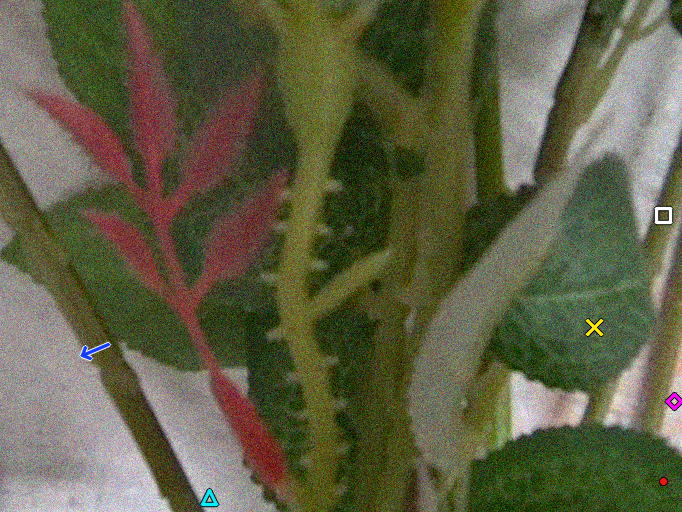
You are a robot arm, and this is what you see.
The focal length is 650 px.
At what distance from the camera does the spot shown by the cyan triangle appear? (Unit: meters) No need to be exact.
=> ~0.12 m
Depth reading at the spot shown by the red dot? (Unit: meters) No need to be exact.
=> ~0.08 m
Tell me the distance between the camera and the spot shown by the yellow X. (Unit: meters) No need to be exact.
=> ~0.09 m
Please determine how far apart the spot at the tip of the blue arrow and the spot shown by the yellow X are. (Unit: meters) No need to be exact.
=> ~0.08 m
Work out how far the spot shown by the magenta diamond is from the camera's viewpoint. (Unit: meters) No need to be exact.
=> ~0.15 m
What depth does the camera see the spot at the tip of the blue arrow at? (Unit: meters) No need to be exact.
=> ~0.10 m
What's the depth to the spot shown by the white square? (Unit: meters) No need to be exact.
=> ~0.14 m
